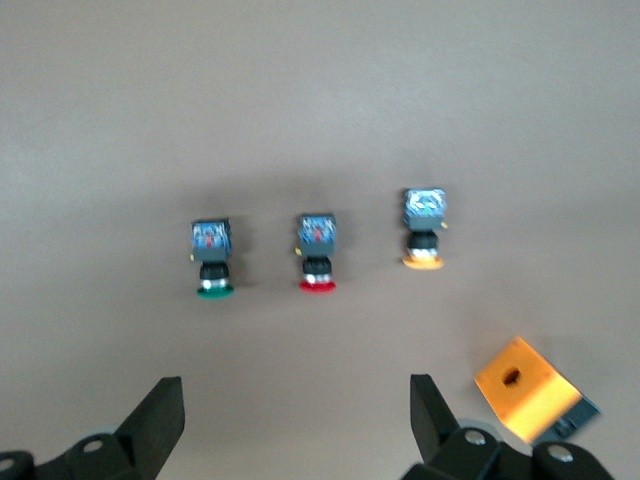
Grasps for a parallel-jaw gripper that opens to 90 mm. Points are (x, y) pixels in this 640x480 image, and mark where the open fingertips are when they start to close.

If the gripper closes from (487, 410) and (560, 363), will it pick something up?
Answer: Yes

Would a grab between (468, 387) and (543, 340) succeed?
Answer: No

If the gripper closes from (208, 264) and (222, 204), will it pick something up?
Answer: No

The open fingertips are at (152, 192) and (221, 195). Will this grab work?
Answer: No

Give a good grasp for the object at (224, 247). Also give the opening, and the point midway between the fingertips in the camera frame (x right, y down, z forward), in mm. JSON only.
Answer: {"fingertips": [[188, 237], [242, 237]], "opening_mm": 56, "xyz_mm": [-109, -4, 395]}

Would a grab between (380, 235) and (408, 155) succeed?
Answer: No

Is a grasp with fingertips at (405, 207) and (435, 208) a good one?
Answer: No

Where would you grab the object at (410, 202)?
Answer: [[392, 208], [449, 205]]

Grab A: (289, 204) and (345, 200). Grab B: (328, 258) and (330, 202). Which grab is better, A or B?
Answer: B

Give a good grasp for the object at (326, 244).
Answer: [[290, 232], [346, 231]]

